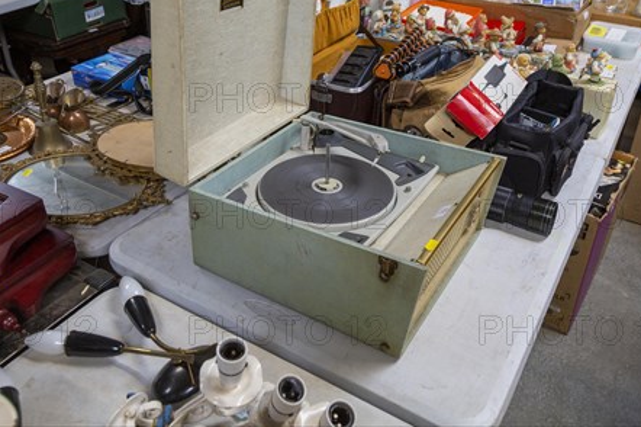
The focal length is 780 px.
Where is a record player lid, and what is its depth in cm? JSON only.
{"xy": [229, 29], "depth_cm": 121.2}
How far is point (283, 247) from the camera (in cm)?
107.2
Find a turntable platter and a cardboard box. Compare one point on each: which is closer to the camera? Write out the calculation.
Turntable platter: at (325, 195), depth ~ 117.8 cm
Cardboard box: at (588, 250), depth ~ 178.5 cm
Compare the depths: 117.8 < 178.5
Answer: turntable platter
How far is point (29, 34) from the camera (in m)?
2.365
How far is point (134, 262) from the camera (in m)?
1.202
